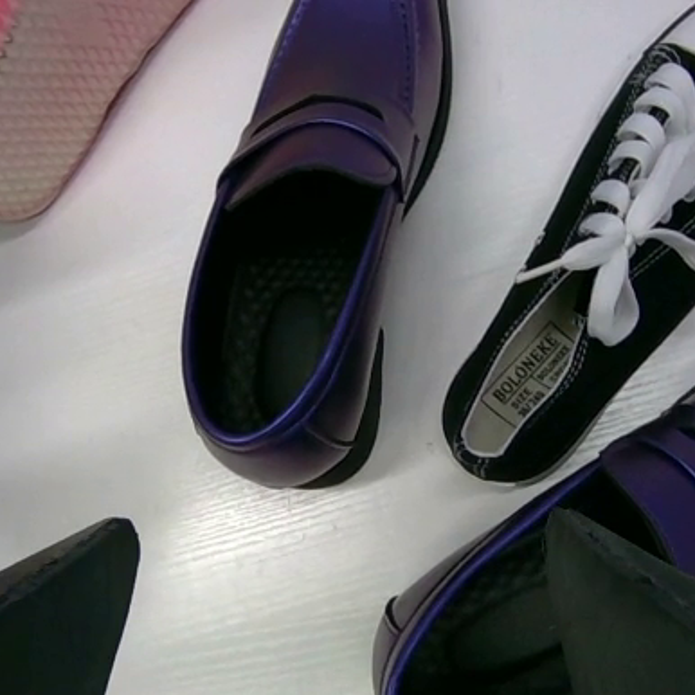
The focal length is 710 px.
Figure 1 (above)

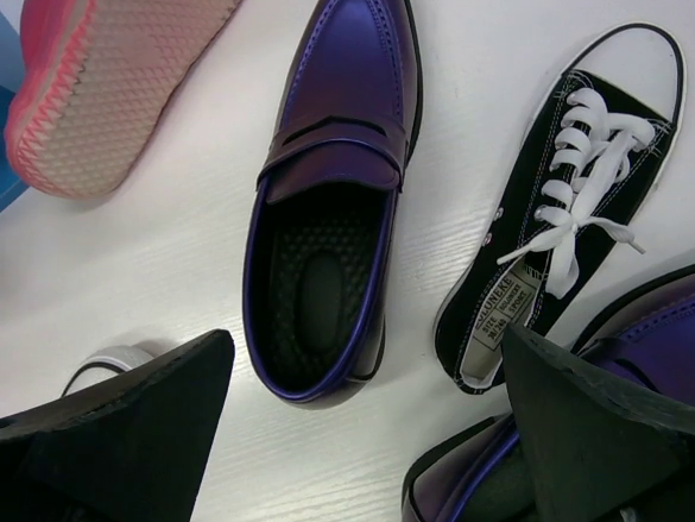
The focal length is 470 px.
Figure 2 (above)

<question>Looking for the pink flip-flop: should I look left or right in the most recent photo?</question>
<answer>left</answer>
